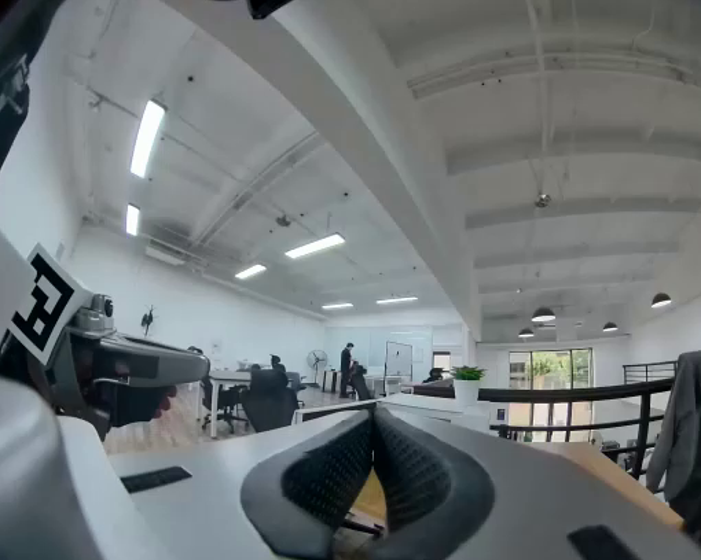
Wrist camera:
is the camera less than 2 m away from point 260,234
Yes or no?
no
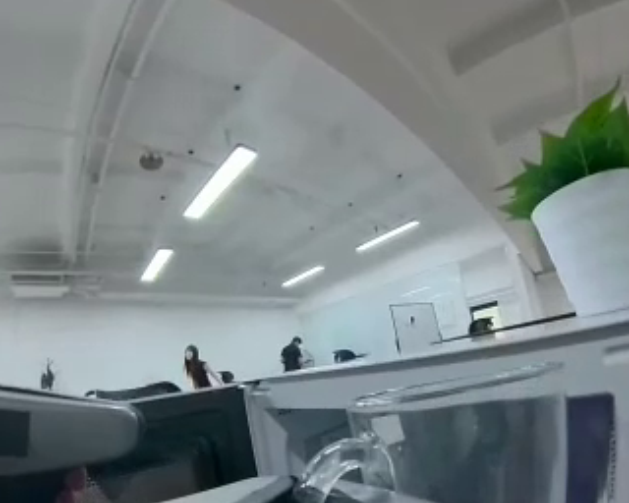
is the camera less than 3 m away from point 158,358
Yes or no?
no
